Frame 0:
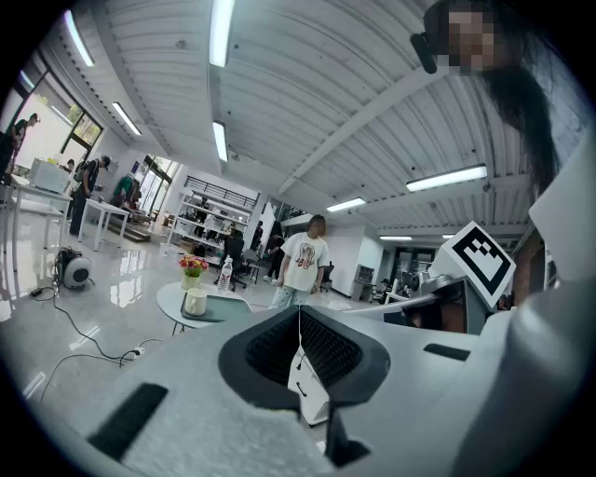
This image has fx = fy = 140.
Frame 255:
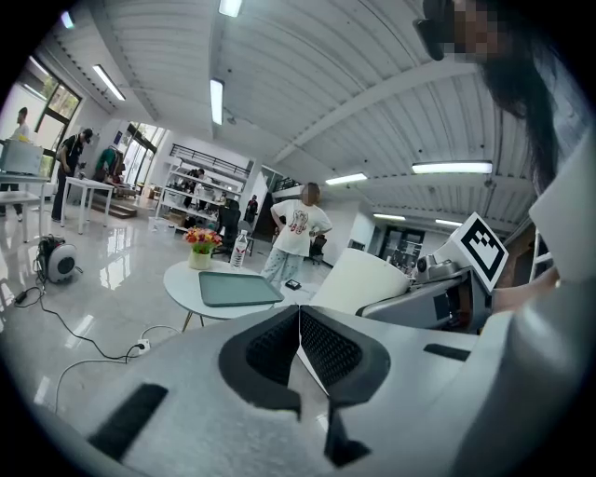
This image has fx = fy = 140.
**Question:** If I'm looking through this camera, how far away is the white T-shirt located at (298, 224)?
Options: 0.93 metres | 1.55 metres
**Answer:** 1.55 metres

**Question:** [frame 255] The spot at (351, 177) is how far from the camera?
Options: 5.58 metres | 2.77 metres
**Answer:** 2.77 metres

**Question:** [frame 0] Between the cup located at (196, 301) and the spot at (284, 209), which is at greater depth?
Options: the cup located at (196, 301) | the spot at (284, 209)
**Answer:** the spot at (284, 209)

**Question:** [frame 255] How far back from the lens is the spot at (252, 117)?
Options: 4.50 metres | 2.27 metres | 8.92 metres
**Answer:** 2.27 metres

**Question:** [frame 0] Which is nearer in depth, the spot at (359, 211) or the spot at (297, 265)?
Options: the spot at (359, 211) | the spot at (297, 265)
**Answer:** the spot at (297, 265)

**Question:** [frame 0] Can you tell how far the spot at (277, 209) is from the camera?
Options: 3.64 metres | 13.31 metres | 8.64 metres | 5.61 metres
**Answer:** 5.61 metres

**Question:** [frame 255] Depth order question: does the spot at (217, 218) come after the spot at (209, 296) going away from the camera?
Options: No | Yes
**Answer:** Yes

